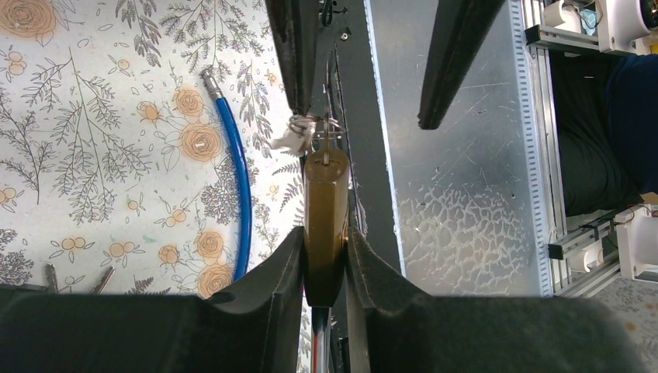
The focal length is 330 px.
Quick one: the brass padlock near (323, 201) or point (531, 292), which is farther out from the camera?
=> point (531, 292)
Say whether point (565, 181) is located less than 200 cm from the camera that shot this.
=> yes
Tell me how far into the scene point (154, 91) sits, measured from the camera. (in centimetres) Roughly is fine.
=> 32 cm
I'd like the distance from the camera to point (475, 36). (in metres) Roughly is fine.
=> 0.08 m
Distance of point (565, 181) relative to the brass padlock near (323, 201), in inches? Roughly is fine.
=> 32 in
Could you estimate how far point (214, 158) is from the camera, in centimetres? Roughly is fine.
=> 35 cm
